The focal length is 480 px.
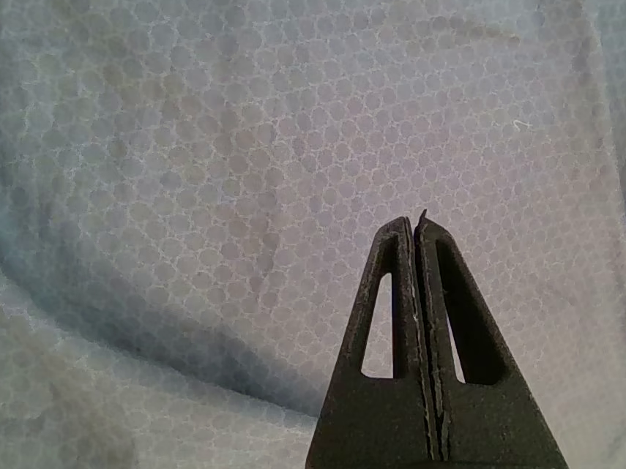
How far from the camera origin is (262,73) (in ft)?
0.578

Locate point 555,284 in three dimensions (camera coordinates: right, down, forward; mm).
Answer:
(131, 27, 242)

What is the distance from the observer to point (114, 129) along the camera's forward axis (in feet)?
0.556

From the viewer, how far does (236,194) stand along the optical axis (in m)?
0.179

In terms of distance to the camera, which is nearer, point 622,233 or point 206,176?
point 206,176

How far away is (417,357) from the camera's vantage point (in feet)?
0.264

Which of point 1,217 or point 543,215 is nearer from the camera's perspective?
point 1,217

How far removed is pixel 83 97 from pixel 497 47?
0.536 ft

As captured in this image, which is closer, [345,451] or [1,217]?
[345,451]

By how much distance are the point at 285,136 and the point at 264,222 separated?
0.033m

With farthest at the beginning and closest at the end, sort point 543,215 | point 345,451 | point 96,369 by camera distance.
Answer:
1. point 543,215
2. point 96,369
3. point 345,451

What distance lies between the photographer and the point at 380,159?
19.6cm

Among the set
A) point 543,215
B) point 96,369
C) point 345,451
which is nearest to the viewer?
point 345,451

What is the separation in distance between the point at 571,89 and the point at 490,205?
6.8cm

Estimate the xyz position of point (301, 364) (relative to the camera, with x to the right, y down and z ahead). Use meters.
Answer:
(-0.004, 0.053, 0.193)

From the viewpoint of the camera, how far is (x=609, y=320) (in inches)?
10.28

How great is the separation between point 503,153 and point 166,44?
147 mm

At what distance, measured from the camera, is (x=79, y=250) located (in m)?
0.171

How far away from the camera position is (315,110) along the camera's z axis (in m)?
0.184

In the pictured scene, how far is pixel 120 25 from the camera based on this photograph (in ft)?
0.542

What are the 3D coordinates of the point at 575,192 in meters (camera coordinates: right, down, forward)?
(0.133, -0.021, 0.228)

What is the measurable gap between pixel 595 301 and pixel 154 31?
0.833ft
